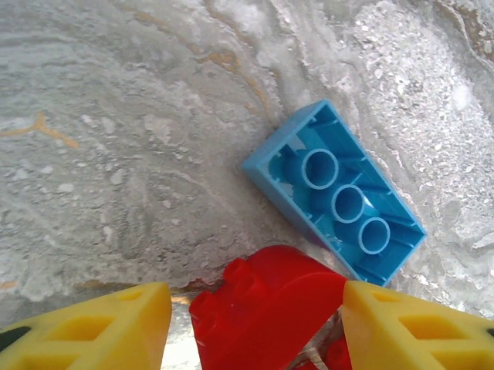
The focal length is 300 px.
Panning which way, right or left, would bring the upturned light blue brick located at (333, 202) through the centre of the view before it exits?
A. left B. right
B.
With pixel x increasing to the right, is the upturned light blue brick located at (333, 202)'s x-coordinate minus the image centre's x positive or negative?
A. positive B. negative
A.
